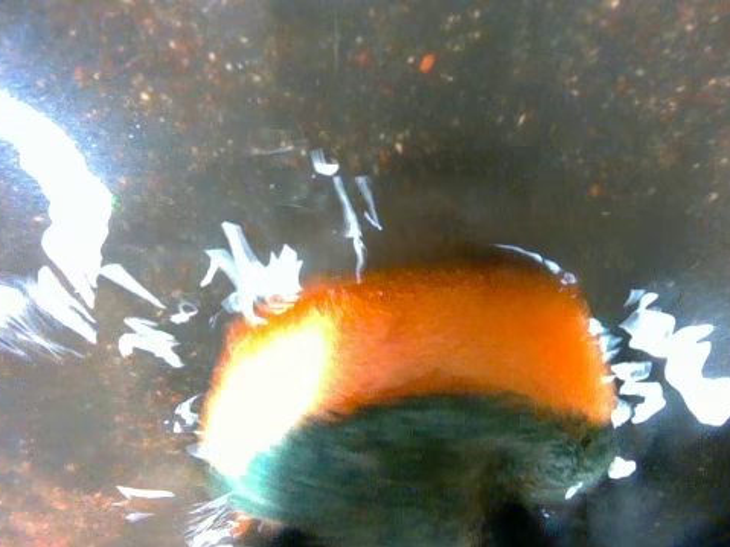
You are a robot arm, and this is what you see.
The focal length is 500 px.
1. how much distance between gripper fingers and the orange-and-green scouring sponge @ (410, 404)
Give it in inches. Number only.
1.4
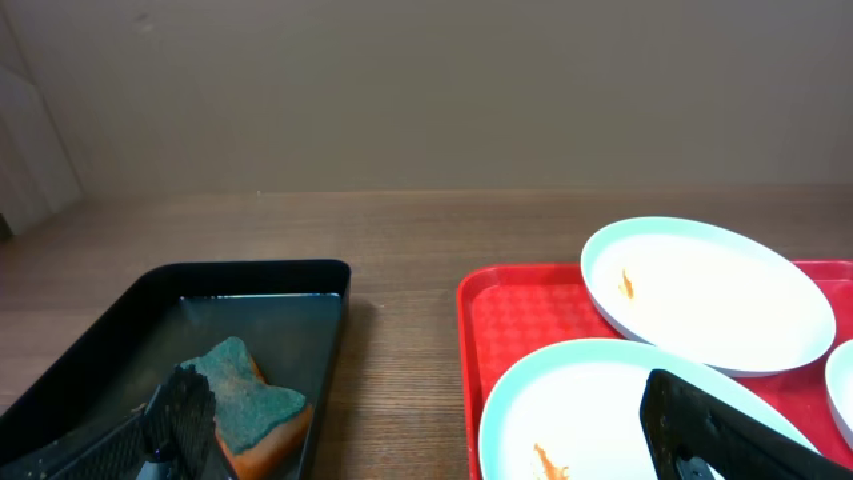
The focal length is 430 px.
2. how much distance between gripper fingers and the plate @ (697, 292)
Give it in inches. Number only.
14.7
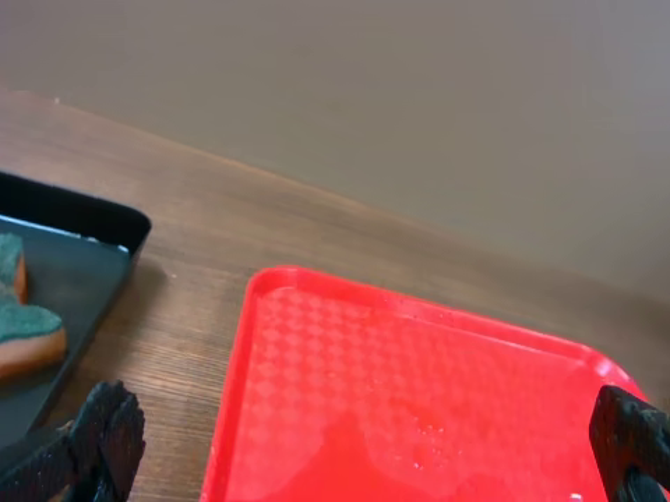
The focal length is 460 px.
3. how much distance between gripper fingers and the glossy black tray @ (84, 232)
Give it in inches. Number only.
13.0
